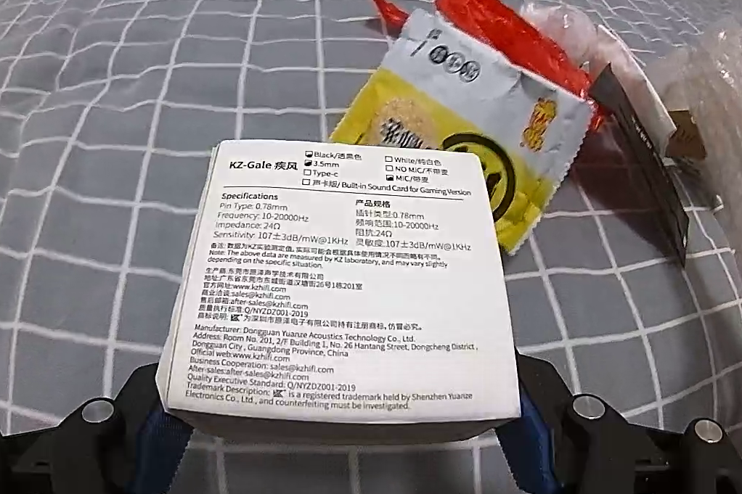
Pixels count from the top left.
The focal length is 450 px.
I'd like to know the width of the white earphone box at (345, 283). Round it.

approx. 7 cm

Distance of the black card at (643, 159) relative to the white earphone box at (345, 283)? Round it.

approx. 21 cm

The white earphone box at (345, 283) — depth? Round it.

approx. 9 cm

